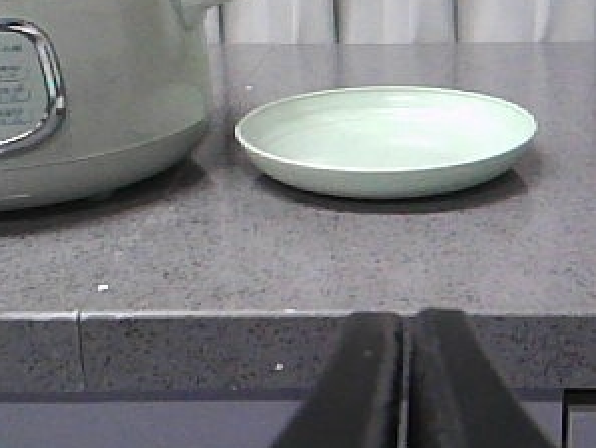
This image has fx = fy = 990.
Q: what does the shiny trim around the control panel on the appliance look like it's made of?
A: chrome or shiny metal
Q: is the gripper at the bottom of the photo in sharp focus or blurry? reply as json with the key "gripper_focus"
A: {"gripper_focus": "blurry"}
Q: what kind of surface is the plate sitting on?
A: a grey speckled countertop
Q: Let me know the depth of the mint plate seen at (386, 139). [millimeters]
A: 711
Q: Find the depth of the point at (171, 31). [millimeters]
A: 611
